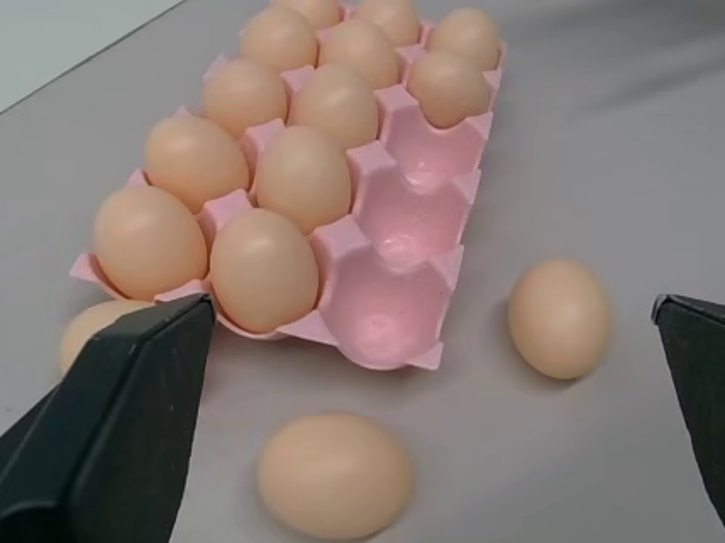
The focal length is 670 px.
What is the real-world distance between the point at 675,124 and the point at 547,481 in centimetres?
24.1

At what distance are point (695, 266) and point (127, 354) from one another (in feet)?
0.945

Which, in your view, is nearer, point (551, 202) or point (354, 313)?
point (354, 313)

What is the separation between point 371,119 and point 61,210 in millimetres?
143

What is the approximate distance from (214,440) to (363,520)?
2.43 inches

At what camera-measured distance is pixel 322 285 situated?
252mm

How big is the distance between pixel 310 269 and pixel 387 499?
0.282ft

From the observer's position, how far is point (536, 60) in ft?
1.323

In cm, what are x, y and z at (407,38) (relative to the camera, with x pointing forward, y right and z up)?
(35.3, 2.4, 12.4)

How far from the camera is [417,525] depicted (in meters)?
0.213

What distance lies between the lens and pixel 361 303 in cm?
25.6

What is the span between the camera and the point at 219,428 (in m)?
0.231

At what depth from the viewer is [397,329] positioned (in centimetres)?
25.1

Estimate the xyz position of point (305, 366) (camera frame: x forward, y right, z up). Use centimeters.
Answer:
(25.1, -2.1, -3.6)

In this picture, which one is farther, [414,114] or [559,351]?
[414,114]

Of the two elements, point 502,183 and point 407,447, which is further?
point 502,183

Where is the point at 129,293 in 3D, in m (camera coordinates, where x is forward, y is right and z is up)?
(0.242, -0.084, -0.008)

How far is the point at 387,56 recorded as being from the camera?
322mm

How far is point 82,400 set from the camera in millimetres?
68

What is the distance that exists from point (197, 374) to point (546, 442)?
17.3 centimetres

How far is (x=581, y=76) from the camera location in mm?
396

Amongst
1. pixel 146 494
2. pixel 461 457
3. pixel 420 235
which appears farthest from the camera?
pixel 420 235

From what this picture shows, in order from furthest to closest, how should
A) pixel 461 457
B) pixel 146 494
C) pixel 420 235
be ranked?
pixel 420 235 > pixel 461 457 > pixel 146 494
